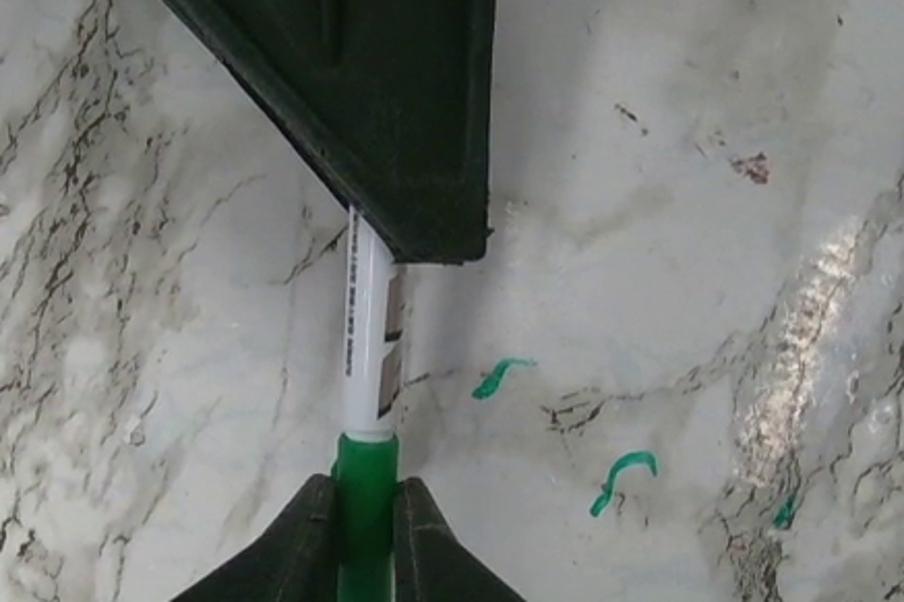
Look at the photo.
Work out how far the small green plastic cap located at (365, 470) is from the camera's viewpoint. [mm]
147
